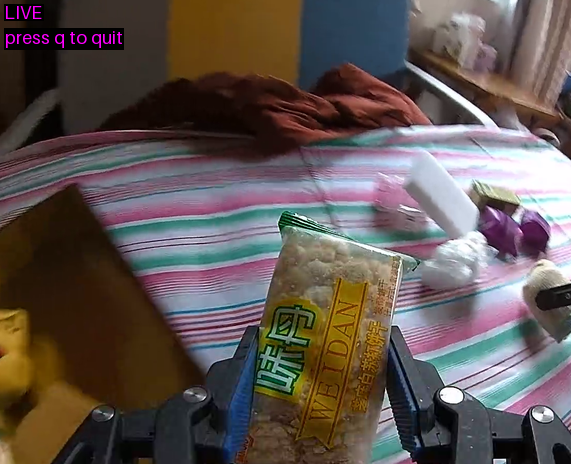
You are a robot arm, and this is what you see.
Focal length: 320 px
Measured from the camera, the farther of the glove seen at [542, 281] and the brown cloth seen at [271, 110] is the brown cloth.
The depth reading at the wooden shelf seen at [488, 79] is 960 mm.
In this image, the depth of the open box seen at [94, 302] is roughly 225 mm.
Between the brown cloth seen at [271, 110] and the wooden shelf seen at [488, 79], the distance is 1097 mm.
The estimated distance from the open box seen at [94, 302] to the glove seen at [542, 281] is 387 mm.
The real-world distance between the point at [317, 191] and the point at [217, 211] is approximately 109 mm.
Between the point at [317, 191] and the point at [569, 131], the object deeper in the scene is the point at [569, 131].
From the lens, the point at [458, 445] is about 48 mm away.
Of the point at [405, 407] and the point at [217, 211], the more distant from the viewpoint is the point at [217, 211].
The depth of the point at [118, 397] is 174 mm.
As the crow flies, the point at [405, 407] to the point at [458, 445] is 23 mm.
